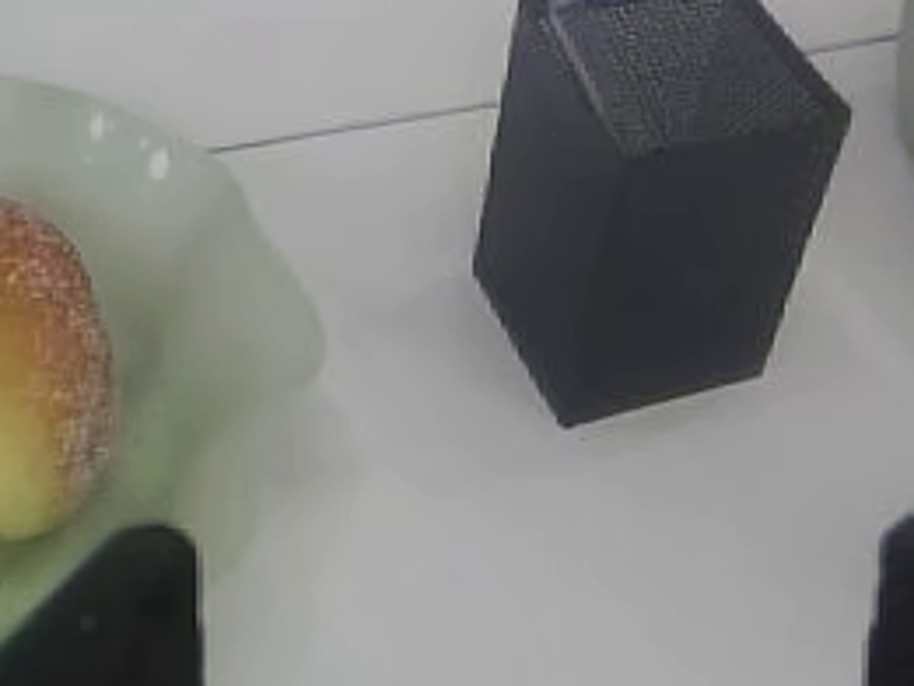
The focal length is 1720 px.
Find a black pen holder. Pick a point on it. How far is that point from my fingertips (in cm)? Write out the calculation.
Where the fingertips would meet: pixel (537, 641), depth ~ 12.0 cm
Black pen holder: pixel (667, 141), depth ~ 44.6 cm
Ahead = object depth - fingertip depth = 44.6 - 12.0 = 32.6 cm
Right of the fingertips ~ 4.0 cm
Down from the fingertips ~ -4.4 cm
Distance = sqrt(ahead**2 + right**2 + down**2) = sqrt(32.6**2 + 4.0**2 + (-4.4)**2) = 33.1 cm
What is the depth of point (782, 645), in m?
0.467
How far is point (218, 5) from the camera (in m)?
0.643
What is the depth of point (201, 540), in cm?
41.7
